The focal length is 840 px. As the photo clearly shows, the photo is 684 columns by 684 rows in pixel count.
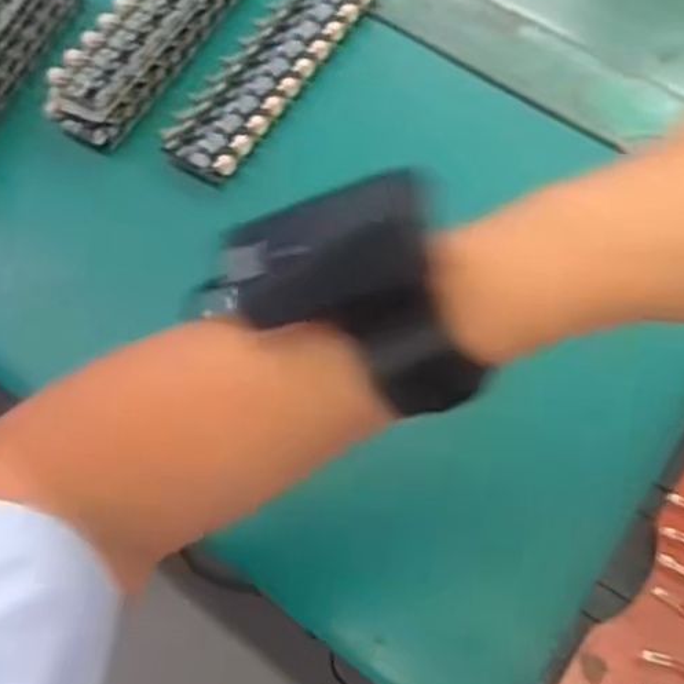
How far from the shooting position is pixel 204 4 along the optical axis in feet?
1.81

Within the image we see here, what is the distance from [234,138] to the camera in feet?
1.69

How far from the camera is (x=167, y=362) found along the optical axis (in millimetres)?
316

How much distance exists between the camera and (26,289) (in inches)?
20.57

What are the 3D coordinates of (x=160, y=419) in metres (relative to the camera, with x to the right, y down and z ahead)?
(-0.062, 0.029, 0.313)

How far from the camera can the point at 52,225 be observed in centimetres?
53.1

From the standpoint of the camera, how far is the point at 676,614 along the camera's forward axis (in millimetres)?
319

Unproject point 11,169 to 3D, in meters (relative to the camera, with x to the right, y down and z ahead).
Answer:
(-0.190, -0.099, 0.549)

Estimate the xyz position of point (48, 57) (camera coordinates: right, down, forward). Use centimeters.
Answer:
(-17.6, -17.4, 58.0)

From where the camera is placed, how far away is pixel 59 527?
0.28 metres

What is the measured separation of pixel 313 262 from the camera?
0.26 meters

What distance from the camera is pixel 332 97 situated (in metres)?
0.53
